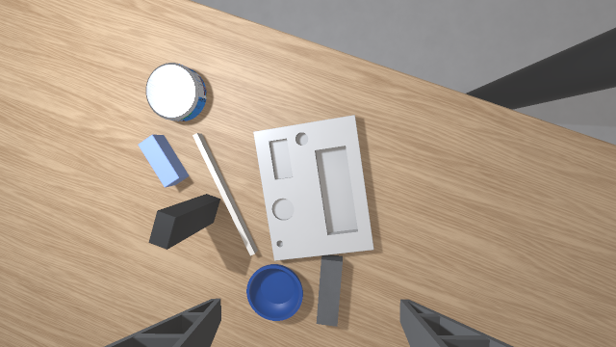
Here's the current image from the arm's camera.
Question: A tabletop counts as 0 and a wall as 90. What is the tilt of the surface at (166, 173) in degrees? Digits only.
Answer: 0

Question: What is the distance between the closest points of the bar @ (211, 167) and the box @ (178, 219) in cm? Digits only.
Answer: 1.0

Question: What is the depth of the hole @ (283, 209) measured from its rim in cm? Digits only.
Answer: 0.6

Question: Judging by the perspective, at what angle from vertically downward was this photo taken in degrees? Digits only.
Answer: 8

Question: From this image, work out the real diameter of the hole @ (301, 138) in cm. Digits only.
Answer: 1.9

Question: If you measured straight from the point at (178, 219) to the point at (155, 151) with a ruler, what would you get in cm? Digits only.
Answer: 15.4

